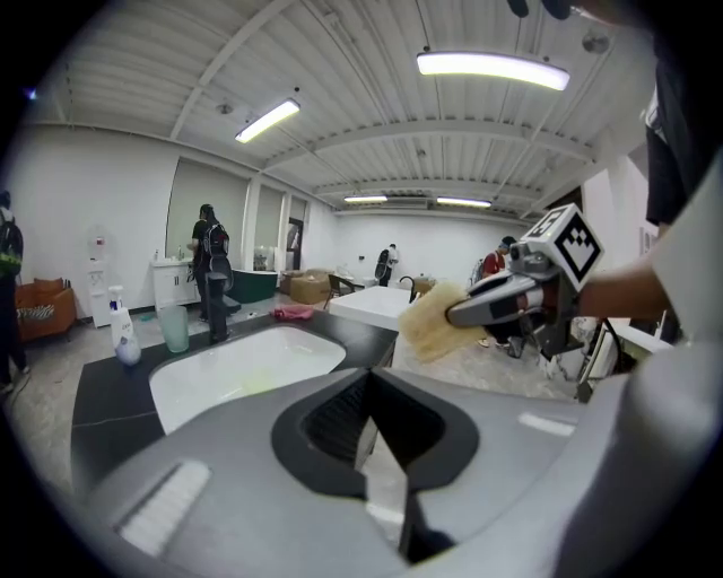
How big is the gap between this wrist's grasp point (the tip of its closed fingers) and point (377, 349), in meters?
0.39

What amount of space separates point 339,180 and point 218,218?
2.75 meters

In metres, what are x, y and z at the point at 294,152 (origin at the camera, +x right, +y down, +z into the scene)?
(-1.247, -2.412, 2.453)

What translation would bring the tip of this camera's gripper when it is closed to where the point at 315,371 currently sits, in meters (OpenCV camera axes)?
(-0.116, 0.135, 0.242)

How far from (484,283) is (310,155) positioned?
334.6 cm

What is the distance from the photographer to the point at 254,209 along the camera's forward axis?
3110 mm

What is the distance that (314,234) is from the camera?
4647 mm

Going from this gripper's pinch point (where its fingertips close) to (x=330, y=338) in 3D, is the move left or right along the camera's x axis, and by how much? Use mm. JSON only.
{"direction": "left", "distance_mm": 112}

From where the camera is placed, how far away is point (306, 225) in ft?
14.67

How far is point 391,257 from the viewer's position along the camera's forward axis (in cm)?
462.9

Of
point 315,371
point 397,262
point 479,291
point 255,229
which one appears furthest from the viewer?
point 397,262

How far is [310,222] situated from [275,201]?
1115mm

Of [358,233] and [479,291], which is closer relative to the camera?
[479,291]

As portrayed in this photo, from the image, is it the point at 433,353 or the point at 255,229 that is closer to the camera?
the point at 433,353

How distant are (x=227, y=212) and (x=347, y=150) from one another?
2.57 metres

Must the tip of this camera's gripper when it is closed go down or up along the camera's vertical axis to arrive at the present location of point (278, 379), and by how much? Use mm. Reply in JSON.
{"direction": "down", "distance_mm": 138}

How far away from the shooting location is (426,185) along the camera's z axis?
10.395 ft

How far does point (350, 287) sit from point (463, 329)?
277.5 centimetres

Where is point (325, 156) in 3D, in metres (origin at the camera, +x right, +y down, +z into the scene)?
(-0.706, -2.427, 2.650)

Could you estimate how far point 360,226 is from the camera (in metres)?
4.92

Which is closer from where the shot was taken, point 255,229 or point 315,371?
point 315,371

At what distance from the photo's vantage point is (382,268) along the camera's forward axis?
455.4 cm

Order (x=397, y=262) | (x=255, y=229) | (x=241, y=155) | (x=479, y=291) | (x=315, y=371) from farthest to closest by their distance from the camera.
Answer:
(x=397, y=262)
(x=255, y=229)
(x=241, y=155)
(x=315, y=371)
(x=479, y=291)

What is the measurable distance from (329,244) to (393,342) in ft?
16.09

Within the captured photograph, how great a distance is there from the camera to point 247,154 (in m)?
2.42

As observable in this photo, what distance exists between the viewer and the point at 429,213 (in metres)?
4.08

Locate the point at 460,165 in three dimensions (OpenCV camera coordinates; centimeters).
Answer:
(170.0, -217.8, 241.0)
